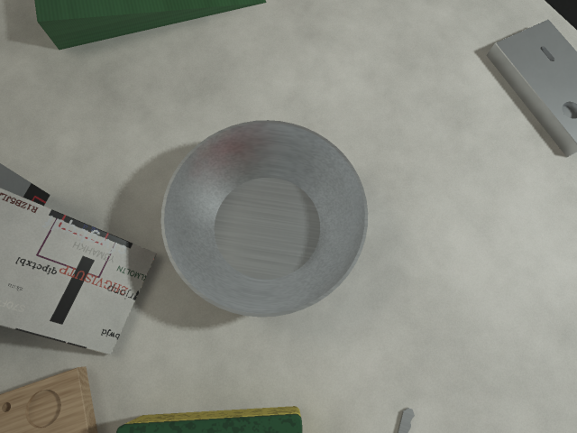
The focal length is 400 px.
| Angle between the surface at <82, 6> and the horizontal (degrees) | 10° |
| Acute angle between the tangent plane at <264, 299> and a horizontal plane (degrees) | 53° |
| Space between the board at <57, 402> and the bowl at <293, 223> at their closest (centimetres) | 8.9 cm |
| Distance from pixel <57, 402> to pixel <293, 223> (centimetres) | 18.4 cm |
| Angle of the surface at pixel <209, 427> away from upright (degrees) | 89° |
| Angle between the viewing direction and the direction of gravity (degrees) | 18° |
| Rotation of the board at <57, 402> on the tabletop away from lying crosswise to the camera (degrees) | 19° |
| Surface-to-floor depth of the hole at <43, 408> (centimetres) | 0.3 cm |
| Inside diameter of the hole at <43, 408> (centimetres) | 2.1 cm |
